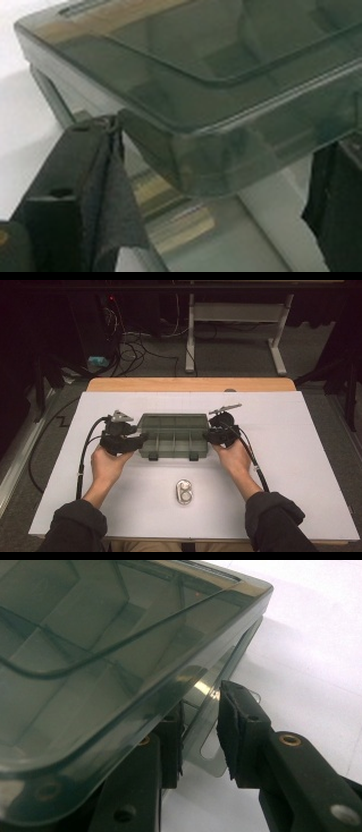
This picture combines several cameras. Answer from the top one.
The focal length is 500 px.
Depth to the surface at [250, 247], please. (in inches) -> 7.4 inches
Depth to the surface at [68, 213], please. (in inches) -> 3.2 inches
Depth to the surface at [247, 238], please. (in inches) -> 7.4 inches
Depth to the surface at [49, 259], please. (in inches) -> 3.2 inches
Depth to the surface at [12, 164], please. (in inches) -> 8.1 inches
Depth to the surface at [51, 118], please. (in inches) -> 8.6 inches
